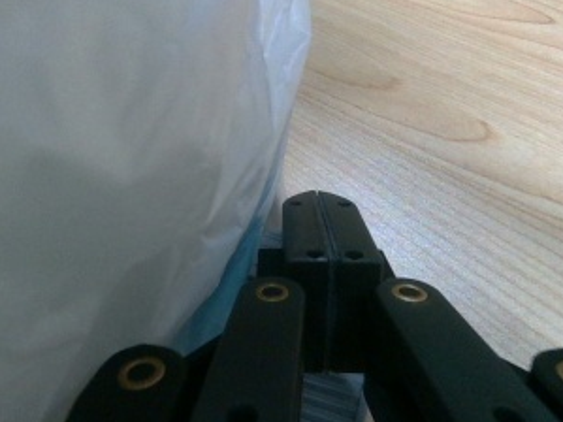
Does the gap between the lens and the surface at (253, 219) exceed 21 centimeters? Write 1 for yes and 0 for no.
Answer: 0
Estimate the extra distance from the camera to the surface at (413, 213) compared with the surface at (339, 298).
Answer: Roughly 5.1 centimeters
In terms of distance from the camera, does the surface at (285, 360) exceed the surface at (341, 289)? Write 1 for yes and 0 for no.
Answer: 0
